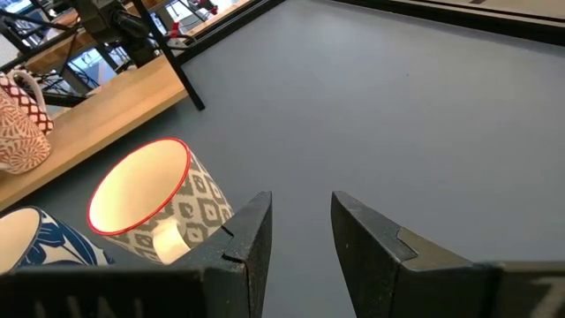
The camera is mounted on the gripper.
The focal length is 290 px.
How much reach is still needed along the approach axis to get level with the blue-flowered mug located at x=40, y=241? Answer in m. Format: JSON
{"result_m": 0.084}
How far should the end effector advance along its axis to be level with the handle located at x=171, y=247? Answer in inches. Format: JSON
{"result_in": 2.0}
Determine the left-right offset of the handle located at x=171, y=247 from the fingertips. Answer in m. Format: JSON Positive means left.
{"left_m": 0.079}
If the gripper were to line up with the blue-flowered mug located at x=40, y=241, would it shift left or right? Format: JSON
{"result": "left"}
